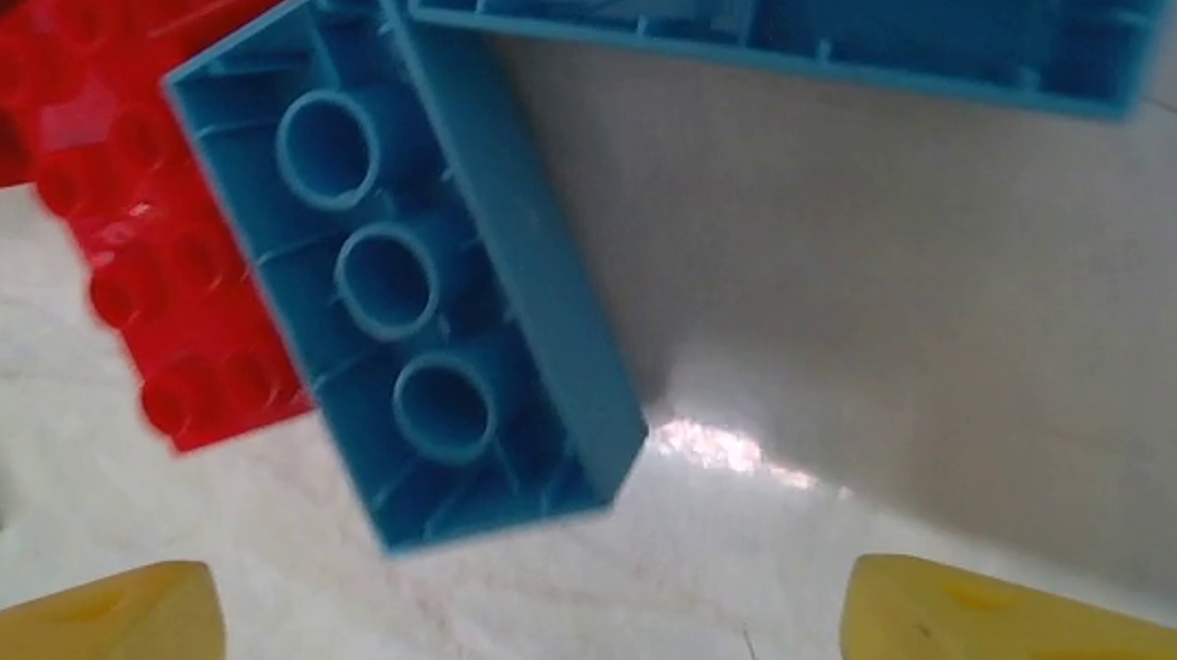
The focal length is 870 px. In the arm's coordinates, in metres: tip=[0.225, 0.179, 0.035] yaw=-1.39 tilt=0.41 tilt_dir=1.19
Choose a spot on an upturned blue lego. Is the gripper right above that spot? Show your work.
Upturned blue lego: at (405, 298)
Spot straight below the gripper: (602, 481)
Error right in the picture ≈ -0.020 m
Error up in the picture ≈ 0.029 m
Picture right, in the arm's axes = (cos(yaw), sin(yaw)) = (cos(-1.39), sin(-1.39)) = (0.180, -0.984)
Picture up, in the arm's axes = (-sin(yaw), cos(yaw)) = (0.984, 0.180)
Move = error right · picture right + error up · picture up = -0.020 · (0.180, -0.984) + 0.029 · (0.984, 0.180) = (0.025, 0.025) m
Goal = tip + move = (0.225, 0.179) + (0.025, 0.025) = (0.250, 0.204) m
Length of the move = √(0.025² + 0.025²) = 0.035 m
Lined up (within 0.02 m)? 0.035 ≥ 0.02, so no
